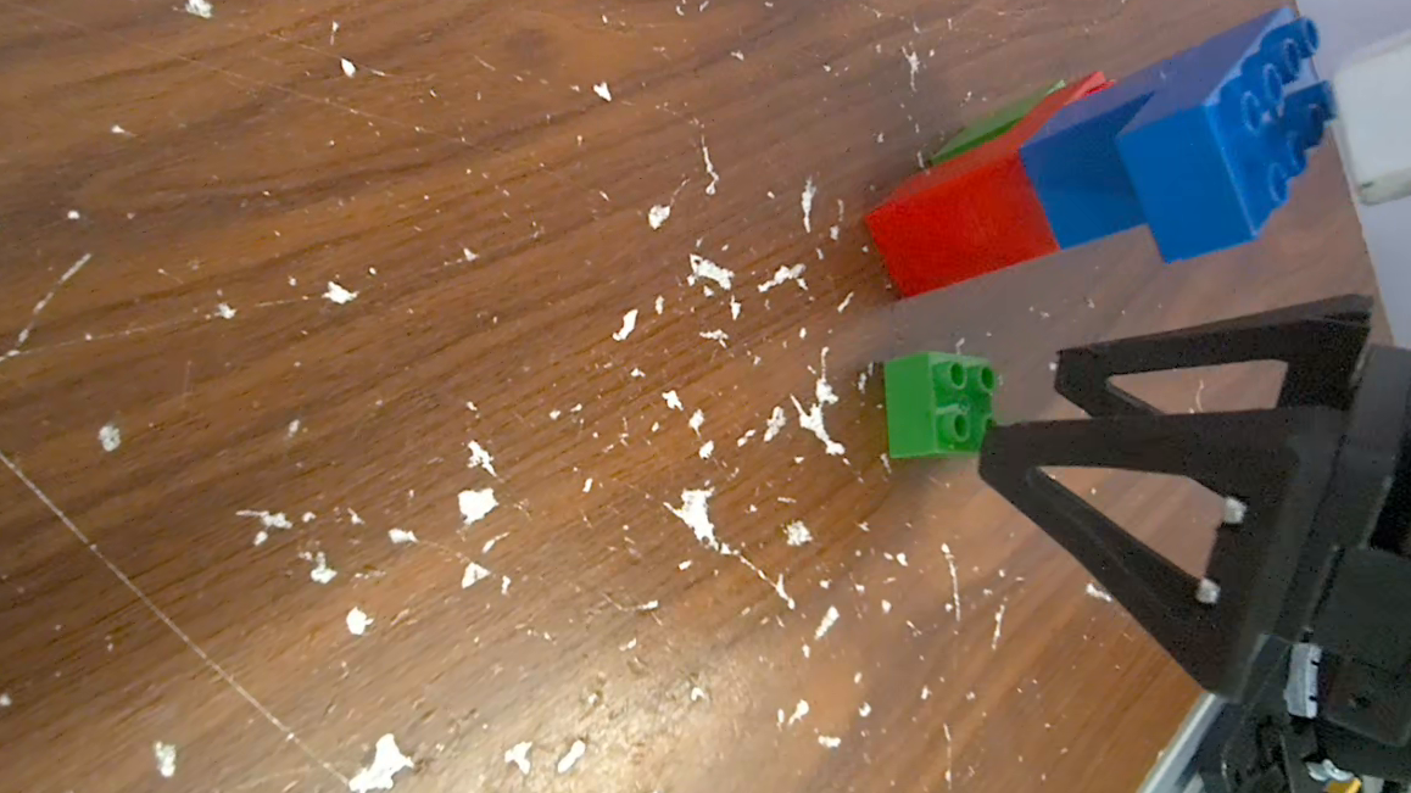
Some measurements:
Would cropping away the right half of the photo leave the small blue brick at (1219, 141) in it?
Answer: No
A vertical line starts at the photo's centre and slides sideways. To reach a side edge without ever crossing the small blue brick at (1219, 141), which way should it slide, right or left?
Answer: Left
